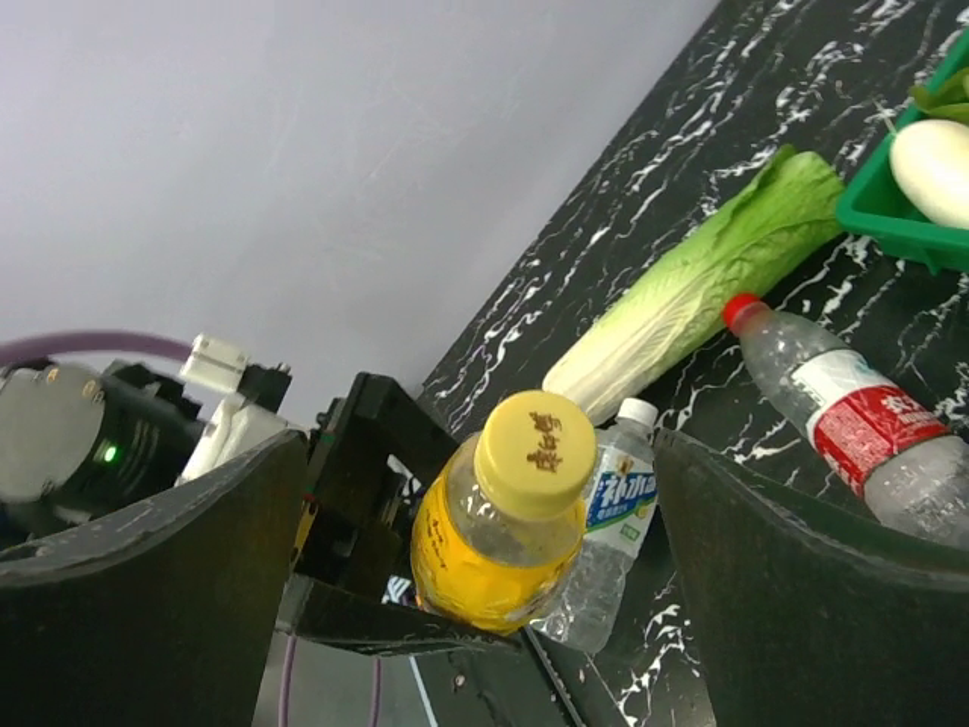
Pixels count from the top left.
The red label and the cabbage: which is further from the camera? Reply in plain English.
Between the red label and the cabbage, the greater distance from the camera belongs to the cabbage.
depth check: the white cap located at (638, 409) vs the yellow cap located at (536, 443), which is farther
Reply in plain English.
Of the white cap located at (638, 409) and the yellow cap located at (536, 443), the camera is farther from the white cap.
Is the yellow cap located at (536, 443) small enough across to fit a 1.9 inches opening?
yes
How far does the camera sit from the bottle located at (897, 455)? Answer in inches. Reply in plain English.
The bottle located at (897, 455) lies at roughly 12.7 inches from the camera.
